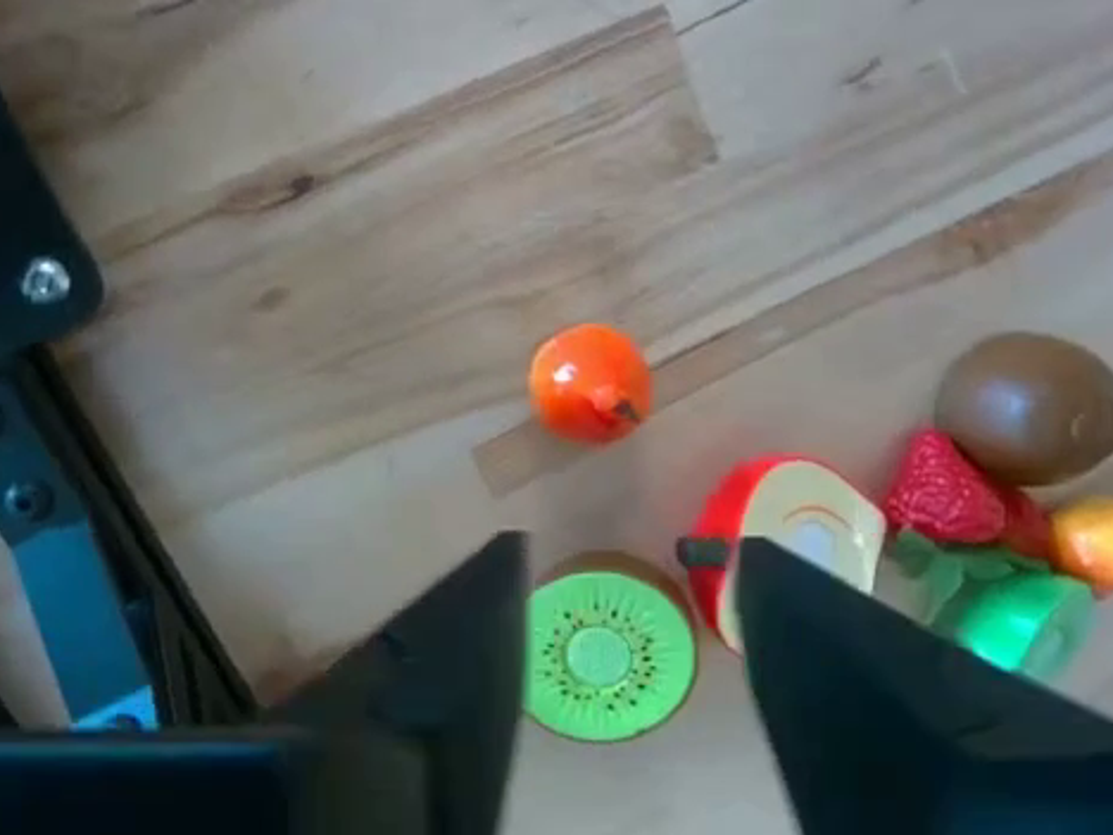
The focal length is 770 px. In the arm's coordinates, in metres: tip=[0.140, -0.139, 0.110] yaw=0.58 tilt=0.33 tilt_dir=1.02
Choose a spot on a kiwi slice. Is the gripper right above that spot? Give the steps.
Kiwi slice: at (607, 648)
Spot straight below the gripper: (479, 424)
Error right in the picture ~ 0.025 m
Error up in the picture ~ -0.052 m
Picture right, in the arm's axes = (cos(yaw), sin(yaw)) = (cos(0.58), sin(0.58)) = (0.836, 0.548)
Picture up, in the arm's axes = (-sin(yaw), cos(yaw)) = (-0.548, 0.836)
Move = error right * picture right + error up * picture up = 0.025 * (0.836, 0.548) + (-0.052) * (-0.548, 0.836) = (0.049, -0.030) m
New position = tip + move = (0.140, -0.139) + (0.049, -0.030) = (0.189, -0.169) m
Length of the move = sqrt(0.049**2 + (-0.030)**2) = 0.057 m
Lined up (within 0.02 m)? 0.057 >= 0.02, so no
